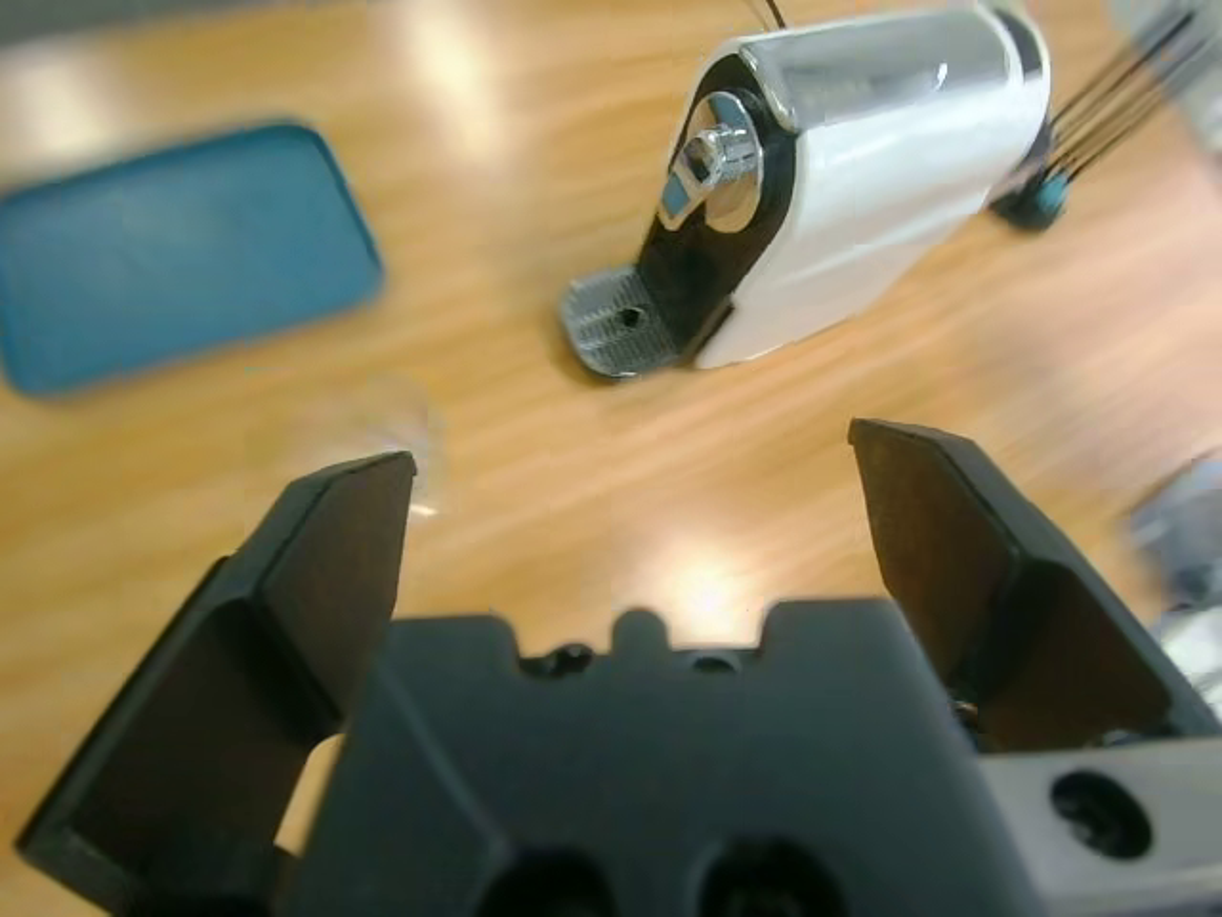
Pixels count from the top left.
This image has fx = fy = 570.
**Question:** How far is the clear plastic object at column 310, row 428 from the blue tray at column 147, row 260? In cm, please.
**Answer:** 16 cm

